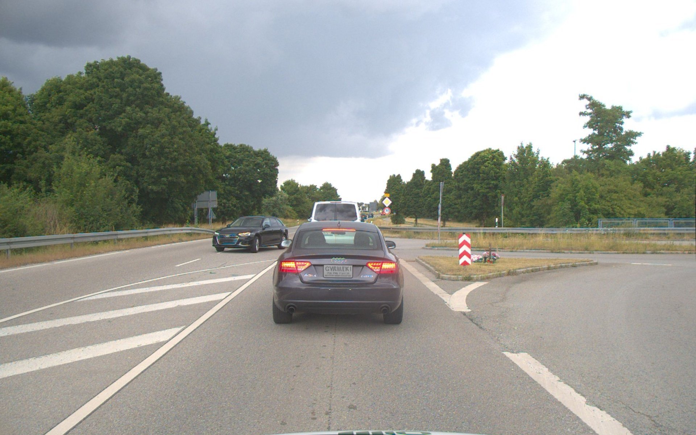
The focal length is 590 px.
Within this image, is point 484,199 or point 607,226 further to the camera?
point 484,199

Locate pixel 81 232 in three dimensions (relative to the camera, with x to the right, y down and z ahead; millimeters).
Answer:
(-11828, 787, 25449)

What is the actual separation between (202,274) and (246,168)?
58450 millimetres

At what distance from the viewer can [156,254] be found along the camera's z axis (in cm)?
2199

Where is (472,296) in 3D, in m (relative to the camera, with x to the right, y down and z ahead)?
(2.25, 1.48, 11.09)

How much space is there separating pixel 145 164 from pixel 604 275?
3106cm

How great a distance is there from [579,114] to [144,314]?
42.9m

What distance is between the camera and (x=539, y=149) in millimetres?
59898

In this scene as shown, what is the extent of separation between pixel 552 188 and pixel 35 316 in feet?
129

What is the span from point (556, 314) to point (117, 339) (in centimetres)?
634

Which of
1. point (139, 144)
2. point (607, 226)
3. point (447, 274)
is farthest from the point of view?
point (139, 144)

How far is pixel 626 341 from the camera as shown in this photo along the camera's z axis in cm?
724

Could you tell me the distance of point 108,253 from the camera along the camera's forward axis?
22.2m

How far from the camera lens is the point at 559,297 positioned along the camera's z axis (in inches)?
435

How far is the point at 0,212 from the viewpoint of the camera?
19.2 m

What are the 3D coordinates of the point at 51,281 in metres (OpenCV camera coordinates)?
(-6.66, 1.43, 12.91)

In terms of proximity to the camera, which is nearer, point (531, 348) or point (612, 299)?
point (531, 348)

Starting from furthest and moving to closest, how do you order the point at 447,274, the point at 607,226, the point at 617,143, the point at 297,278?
1. the point at 617,143
2. the point at 607,226
3. the point at 447,274
4. the point at 297,278

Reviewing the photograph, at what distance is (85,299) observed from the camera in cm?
1026

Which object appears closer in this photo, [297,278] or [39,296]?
[297,278]

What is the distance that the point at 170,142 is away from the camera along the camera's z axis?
128 ft

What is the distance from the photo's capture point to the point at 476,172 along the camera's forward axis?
2679 inches

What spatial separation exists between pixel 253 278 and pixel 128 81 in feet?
102
